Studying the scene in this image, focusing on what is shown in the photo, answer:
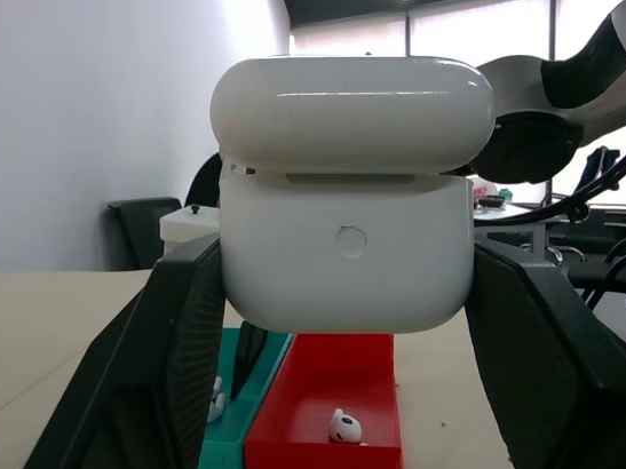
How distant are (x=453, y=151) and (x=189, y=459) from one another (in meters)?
0.07

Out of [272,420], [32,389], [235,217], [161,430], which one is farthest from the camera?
[32,389]

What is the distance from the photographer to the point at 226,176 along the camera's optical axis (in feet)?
0.30

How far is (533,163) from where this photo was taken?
0.32 m

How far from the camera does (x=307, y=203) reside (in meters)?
0.09

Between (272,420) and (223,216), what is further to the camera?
(272,420)

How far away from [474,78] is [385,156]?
20 mm

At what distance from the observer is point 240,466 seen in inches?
8.64

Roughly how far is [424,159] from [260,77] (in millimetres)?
32

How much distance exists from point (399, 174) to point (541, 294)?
0.03 metres

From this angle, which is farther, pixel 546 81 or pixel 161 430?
pixel 546 81

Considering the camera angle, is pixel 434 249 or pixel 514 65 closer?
pixel 434 249

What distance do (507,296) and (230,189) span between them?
5.4cm

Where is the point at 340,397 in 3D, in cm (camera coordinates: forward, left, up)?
(32.7, -2.0, -11.7)

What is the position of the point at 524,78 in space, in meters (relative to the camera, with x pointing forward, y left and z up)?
(0.299, -0.143, 0.106)

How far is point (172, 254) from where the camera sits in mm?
85

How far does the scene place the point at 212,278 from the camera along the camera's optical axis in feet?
0.28

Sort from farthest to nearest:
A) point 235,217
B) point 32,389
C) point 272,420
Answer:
point 32,389 → point 272,420 → point 235,217

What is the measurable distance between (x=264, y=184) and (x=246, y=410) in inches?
10.25

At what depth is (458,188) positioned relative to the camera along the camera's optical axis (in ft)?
0.28

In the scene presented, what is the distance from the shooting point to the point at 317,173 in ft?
0.28

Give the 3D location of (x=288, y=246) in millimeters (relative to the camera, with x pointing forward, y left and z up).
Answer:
(86, 5, -2)

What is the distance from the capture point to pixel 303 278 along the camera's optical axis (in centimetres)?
8.7
